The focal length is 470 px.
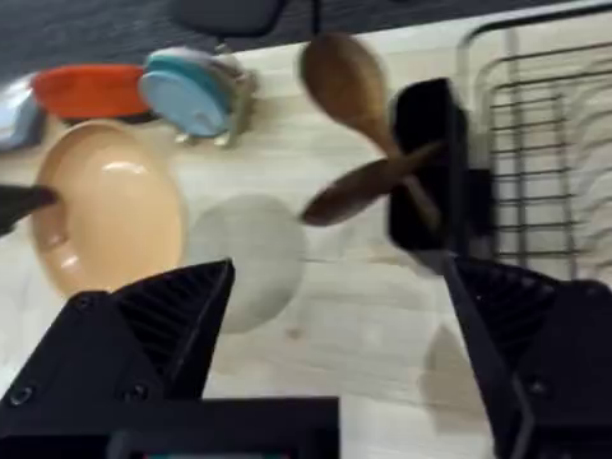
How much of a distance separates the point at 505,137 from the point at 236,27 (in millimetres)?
1105

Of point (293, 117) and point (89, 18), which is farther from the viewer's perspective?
point (89, 18)

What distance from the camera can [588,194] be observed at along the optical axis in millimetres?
432

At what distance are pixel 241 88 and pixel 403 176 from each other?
36.9 centimetres

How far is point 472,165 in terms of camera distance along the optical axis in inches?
19.30

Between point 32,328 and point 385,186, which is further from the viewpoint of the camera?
point 32,328

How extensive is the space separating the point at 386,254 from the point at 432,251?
13.9 centimetres

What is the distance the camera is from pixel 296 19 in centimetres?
182.5

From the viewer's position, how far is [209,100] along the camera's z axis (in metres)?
0.574

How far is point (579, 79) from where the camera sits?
1.548ft

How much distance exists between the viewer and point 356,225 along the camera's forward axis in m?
0.524

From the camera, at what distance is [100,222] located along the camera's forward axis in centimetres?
43.9

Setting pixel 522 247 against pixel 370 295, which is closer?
pixel 522 247

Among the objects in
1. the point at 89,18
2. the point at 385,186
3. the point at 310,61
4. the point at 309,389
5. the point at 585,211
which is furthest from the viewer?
the point at 89,18

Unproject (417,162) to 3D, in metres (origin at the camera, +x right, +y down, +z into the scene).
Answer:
(0.089, -0.053, 0.366)

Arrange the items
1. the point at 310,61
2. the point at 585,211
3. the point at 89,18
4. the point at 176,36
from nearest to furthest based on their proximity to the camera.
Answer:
the point at 310,61, the point at 585,211, the point at 176,36, the point at 89,18

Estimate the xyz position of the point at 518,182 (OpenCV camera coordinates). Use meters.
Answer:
(0.216, -0.047, 0.462)

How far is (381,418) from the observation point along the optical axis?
444mm

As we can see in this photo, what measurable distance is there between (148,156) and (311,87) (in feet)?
0.482

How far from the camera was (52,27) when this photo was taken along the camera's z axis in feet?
8.877

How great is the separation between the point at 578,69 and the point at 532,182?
0.455 ft

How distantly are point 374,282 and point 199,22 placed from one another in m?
1.257

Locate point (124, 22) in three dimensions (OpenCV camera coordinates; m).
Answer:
(-0.931, -1.066, 2.434)
